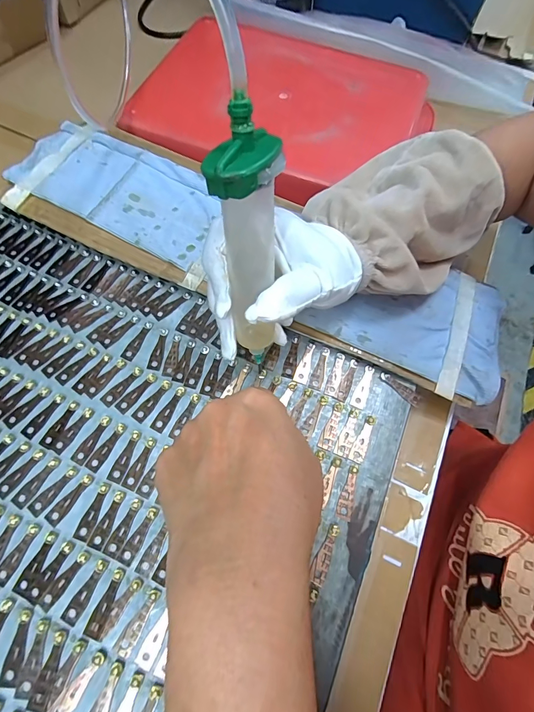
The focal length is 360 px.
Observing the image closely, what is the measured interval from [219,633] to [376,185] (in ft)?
1.013

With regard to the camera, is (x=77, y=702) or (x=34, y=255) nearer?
(x=77, y=702)

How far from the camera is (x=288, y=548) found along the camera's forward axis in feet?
0.398

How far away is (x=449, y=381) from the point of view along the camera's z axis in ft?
0.886

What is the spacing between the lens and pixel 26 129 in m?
0.394

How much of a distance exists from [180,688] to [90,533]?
0.142 m

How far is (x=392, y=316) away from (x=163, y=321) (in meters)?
0.181

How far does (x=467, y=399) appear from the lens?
0.269 meters

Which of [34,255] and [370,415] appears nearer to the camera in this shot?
[370,415]

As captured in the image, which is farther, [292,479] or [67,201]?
[67,201]

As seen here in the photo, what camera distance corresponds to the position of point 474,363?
278 mm

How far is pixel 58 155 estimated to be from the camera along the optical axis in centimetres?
32.2

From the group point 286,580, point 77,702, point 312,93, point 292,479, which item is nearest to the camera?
point 286,580

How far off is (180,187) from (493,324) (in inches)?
11.62

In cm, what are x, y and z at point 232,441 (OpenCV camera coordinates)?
(-1.5, 3.8, 15.8)

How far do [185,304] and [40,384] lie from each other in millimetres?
119

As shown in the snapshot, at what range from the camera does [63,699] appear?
0.187 m

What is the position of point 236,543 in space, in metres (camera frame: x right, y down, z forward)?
(-0.010, 0.063, 0.121)

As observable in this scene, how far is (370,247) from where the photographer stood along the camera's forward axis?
0.801 feet

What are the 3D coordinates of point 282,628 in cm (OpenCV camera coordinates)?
(0.5, 8.2, 10.8)

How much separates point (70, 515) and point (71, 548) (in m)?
0.019

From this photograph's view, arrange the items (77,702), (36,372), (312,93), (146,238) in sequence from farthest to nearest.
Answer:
(312,93)
(146,238)
(36,372)
(77,702)

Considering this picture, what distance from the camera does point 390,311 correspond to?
0.286 meters
